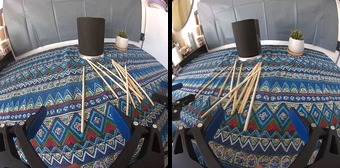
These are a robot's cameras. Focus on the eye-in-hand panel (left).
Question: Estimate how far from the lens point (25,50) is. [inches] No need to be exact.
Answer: I'd say 17 inches.

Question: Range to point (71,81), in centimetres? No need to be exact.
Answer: Depth: 21 centimetres.

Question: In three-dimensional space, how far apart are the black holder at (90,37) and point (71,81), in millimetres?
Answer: The distance is about 172 millimetres.

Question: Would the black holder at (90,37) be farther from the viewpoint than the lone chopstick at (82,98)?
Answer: Yes

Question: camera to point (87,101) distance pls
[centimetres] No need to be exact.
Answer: I'd estimate 17 centimetres.

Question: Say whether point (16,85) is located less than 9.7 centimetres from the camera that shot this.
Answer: No

